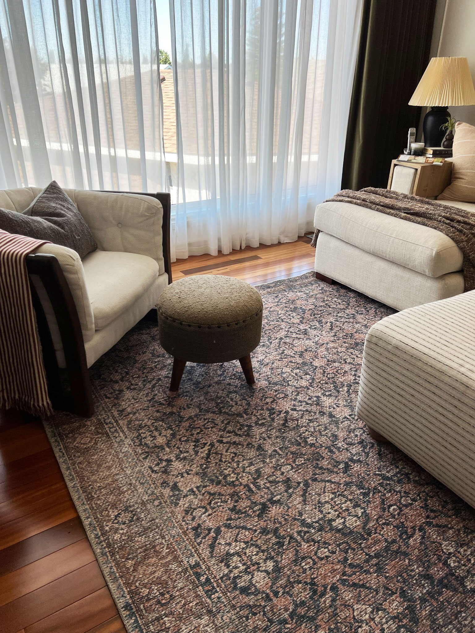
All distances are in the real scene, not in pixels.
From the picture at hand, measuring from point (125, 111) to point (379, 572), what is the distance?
2628mm

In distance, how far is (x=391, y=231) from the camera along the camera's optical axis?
2.38 metres

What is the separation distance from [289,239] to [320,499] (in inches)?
102

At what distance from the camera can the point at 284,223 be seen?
3670 millimetres

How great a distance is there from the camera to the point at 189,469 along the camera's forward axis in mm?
1523

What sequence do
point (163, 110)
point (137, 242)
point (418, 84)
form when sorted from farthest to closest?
point (418, 84) → point (163, 110) → point (137, 242)

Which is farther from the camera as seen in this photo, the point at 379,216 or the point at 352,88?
the point at 352,88

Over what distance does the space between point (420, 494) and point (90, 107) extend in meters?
2.50

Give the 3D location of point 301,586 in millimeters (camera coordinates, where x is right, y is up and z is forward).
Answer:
(162, -679, 1169)

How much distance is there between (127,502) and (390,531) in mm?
769

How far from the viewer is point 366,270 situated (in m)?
2.59

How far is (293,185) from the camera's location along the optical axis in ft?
11.8

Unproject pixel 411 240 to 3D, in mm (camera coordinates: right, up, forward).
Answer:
(851, 375, 2279)

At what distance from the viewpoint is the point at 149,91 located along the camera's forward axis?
278cm

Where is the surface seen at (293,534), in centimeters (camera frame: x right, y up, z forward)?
(16, -61, 131)

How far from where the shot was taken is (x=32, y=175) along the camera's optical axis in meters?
2.59

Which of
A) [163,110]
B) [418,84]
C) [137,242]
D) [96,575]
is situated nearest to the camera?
[96,575]

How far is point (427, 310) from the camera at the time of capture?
5.20ft

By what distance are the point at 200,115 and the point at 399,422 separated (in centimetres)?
235

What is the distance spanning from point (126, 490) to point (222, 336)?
0.60 meters

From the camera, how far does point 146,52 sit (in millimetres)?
2684

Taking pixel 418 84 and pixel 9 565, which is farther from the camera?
pixel 418 84

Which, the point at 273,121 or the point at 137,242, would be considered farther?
the point at 273,121
